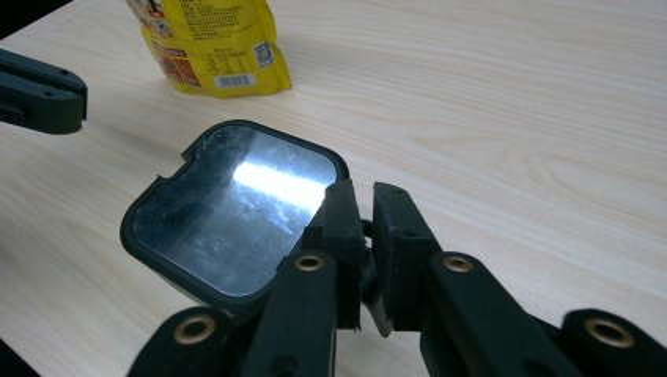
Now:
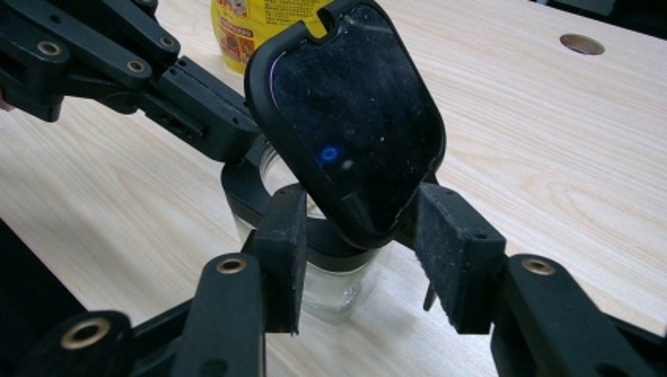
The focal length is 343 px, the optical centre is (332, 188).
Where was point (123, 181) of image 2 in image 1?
[77, 236]
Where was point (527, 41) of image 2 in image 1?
out of view
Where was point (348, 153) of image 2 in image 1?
moved
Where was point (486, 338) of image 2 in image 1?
hidden
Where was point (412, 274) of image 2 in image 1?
hidden
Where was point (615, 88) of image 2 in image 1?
[593, 31]
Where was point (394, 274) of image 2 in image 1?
hidden
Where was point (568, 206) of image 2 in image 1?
[547, 179]
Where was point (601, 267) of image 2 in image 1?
[588, 243]
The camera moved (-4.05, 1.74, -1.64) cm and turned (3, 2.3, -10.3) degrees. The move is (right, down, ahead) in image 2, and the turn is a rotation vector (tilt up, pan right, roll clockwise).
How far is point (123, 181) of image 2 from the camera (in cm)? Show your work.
Same point in image 1: (77, 236)
Lens distortion: small
Corrected for the turn = (77, 236) rotated by (-3, -2.3, 10.3) degrees = (47, 207)
Disparity in x = 47 - 123 = -76 px
Pixels from centre = 47 - 332 = -285 px
Depth = (focal length × move right - pixels from centre × move ahead) / disparity = (343 × (-4.05) - (-285) × (-1.64)) / (-76) = (-1389.15 - 467.4) / (-76) = -1856.55 / (-76) = 24.4 cm
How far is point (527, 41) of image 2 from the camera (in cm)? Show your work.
Same point in image 1: out of view, so can't triangulate
Depth by eye ≈ 40.3 cm
